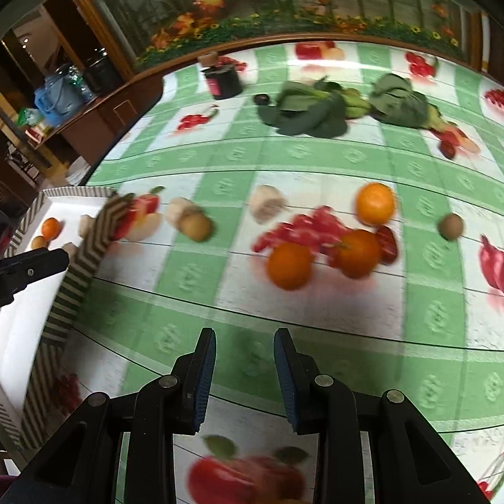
- If the wrist camera were aimed at the small brown fruit located at [196, 226], which way should it pan to aim at the tan round fruit located at [39, 242], right or left?
- Left.
- If the tan round fruit located at [39, 242] must end up exactly halfway across the photo, which way does it travel, right or left?
- Right.
